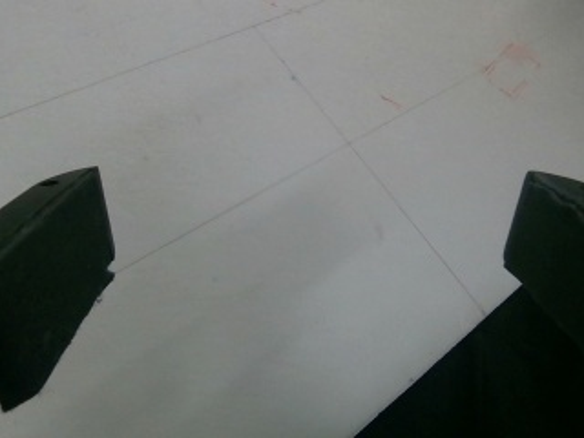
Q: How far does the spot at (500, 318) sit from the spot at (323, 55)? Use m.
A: 0.168 m
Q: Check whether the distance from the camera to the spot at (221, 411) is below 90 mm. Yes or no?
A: no
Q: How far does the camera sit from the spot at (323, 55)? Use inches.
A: 9.0 in
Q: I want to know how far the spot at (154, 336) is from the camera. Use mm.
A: 152 mm
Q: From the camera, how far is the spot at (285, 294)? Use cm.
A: 17.0 cm
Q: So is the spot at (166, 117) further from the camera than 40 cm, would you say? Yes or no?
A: no
